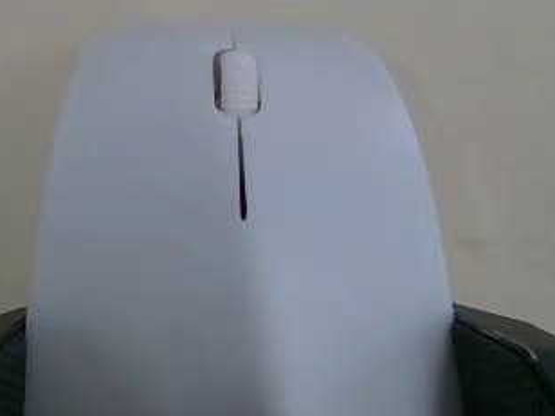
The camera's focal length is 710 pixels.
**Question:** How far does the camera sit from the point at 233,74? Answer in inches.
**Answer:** 4.2 inches

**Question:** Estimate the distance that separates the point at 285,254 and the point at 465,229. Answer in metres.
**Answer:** 0.054 metres

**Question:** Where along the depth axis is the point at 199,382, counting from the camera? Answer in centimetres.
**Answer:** 7.6 centimetres

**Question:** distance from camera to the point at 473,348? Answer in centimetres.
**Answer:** 8.5 centimetres

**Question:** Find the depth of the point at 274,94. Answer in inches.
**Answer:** 4.1 inches

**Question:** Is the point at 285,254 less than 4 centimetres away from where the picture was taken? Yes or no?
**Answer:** no

